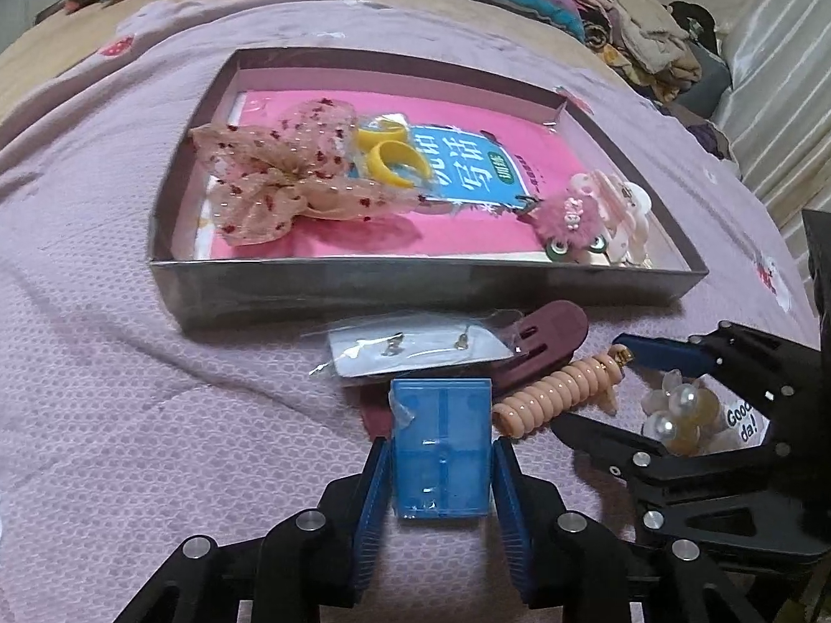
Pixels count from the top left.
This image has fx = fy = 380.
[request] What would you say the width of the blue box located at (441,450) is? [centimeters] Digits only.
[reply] 2.9
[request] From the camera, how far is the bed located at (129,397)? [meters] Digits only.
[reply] 0.107
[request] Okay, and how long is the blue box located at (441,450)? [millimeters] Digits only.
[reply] 43
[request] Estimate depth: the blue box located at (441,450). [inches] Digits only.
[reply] 4.3
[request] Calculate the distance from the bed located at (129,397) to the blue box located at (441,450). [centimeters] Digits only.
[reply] 11.6
